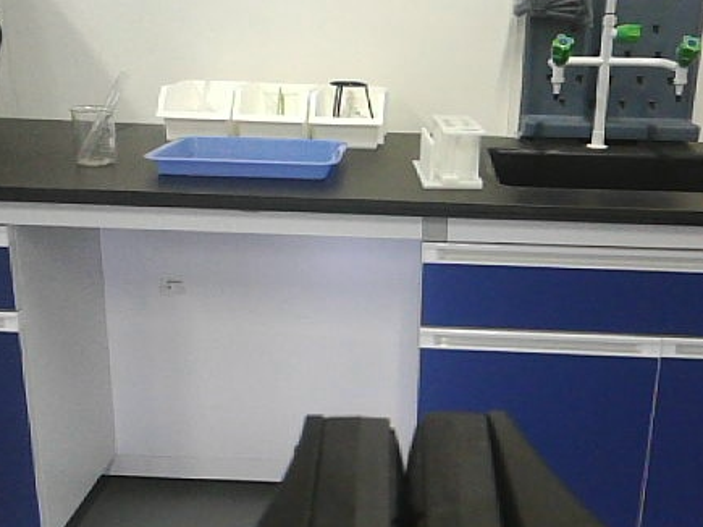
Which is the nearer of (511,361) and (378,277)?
(511,361)

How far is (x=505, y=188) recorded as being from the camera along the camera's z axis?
1314 mm

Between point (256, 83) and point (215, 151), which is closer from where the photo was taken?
point (215, 151)

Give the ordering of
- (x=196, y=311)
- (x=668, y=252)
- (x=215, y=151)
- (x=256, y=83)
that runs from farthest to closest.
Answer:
(x=256, y=83), (x=196, y=311), (x=215, y=151), (x=668, y=252)

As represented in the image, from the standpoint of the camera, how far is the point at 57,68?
1.977m

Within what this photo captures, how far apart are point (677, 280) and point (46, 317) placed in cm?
107.6

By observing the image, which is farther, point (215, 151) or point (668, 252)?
point (215, 151)

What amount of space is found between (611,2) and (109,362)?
1306mm

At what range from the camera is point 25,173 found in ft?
4.482

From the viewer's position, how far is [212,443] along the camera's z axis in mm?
1799

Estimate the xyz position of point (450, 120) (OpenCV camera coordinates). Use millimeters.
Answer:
(175, -253, 1408)

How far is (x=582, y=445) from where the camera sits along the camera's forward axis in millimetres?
1315

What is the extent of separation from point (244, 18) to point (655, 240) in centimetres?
112.5

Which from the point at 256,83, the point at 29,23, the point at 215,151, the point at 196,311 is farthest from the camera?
the point at 29,23

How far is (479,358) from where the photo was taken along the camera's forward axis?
4.248ft

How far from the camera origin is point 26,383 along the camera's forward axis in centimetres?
140.4

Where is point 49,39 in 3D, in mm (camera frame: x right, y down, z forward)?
(-713, -531, 1960)

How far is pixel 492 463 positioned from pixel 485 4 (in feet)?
6.057

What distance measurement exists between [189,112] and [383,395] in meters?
0.725

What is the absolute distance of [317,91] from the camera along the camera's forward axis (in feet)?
5.617

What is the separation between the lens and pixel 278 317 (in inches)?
66.92

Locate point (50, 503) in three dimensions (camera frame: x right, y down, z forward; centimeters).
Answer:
(-55.0, 44.3, 152.5)

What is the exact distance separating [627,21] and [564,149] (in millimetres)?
336
